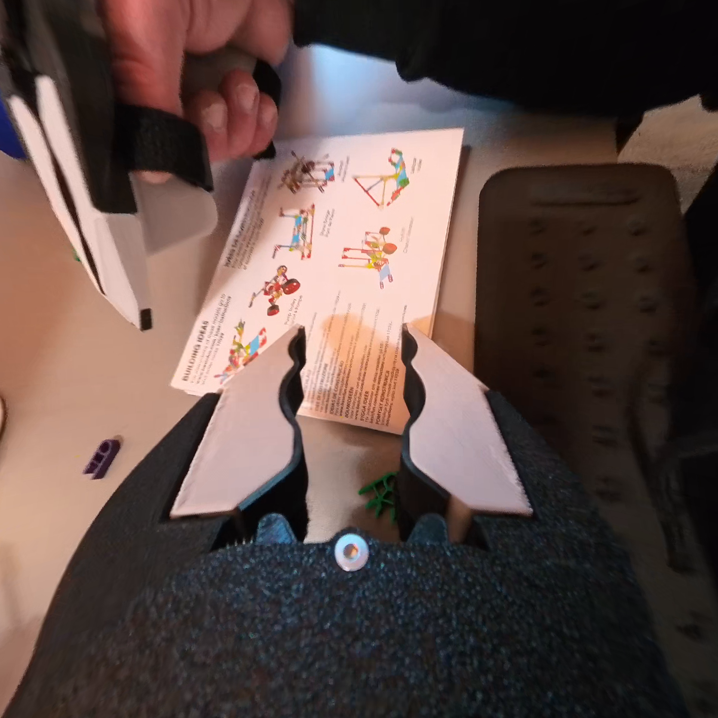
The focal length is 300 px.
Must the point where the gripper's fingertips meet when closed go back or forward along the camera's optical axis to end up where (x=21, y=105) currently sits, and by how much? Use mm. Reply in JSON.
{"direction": "back", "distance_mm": 27}

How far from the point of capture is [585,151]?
196 millimetres

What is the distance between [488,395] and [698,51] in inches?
9.60

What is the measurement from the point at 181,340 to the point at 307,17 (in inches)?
7.68

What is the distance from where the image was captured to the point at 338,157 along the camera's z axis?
20.8 centimetres

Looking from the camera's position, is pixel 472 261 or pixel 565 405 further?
pixel 472 261

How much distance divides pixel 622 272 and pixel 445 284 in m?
0.087

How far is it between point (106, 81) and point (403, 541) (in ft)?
0.713

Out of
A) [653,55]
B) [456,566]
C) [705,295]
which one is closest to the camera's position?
[456,566]

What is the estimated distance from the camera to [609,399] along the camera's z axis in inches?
5.42

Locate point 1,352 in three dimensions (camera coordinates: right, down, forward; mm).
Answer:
(-274, -5, 231)

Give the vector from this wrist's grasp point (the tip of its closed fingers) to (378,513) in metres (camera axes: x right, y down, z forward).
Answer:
(0.010, 0.094, 0.002)

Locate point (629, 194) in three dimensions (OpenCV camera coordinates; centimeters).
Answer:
(14.6, -8.9, 16.2)

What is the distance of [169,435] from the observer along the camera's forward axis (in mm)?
78

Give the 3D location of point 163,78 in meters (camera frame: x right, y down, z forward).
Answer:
(-0.073, -0.105, 0.113)

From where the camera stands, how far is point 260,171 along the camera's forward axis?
0.740ft

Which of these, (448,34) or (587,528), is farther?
(448,34)

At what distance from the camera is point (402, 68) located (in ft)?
0.581

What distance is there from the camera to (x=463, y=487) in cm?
6.6

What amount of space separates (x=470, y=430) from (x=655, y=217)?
174 mm

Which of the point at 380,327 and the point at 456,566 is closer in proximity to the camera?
the point at 456,566

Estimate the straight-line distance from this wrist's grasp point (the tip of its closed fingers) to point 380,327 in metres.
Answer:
0.020

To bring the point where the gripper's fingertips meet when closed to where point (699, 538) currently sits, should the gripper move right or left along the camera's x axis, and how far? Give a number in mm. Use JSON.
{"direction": "right", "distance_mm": 134}

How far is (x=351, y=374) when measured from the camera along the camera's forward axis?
0.165m

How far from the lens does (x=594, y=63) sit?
17.1 cm

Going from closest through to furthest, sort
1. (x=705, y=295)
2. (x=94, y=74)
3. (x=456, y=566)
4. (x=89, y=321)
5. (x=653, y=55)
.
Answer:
1. (x=456, y=566)
2. (x=94, y=74)
3. (x=705, y=295)
4. (x=653, y=55)
5. (x=89, y=321)

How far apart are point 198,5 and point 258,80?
53mm
